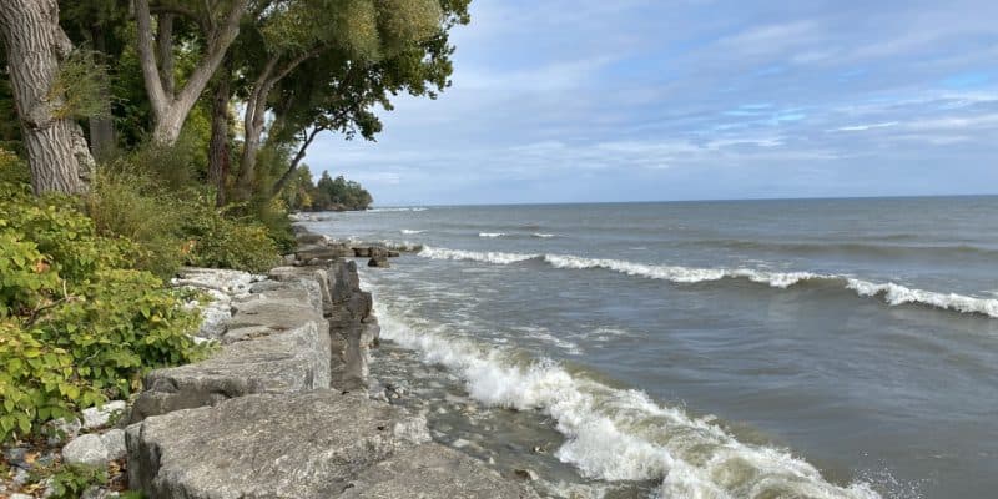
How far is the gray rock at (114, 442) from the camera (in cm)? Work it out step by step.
Opposite edges: (114, 428), (114, 460)
Actual size ≈ 18.0 cm
Size in pixels = 460 − 428 = 32 px
Focal length ≈ 650 px
Depth = focal length × actual size ÷ size in pixels = 650 × 18.0 ÷ 32 = 365.6 cm
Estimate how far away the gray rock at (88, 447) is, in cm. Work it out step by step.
Opposite edges: (61, 451), (107, 451)
Actual size ≈ 25.6 cm
Size in pixels = 107 − 61 = 46 px
Depth = focal length × actual size ÷ size in pixels = 650 × 25.6 ÷ 46 = 361.7 cm
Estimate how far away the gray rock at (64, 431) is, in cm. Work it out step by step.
Opposite edges: (45, 429), (81, 429)
Actual size ≈ 21.9 cm
Size in pixels = 81 − 45 = 36 px
Depth = focal length × actual size ÷ size in pixels = 650 × 21.9 ÷ 36 = 395.4 cm
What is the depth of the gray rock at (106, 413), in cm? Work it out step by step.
Opposite edges: (80, 418), (127, 404)
Actual size ≈ 31.1 cm
Size in pixels = √((127 − 80)² + (418 − 404)²) = 49 px
Depth = focal length × actual size ÷ size in pixels = 650 × 31.1 ÷ 49 = 412.6 cm
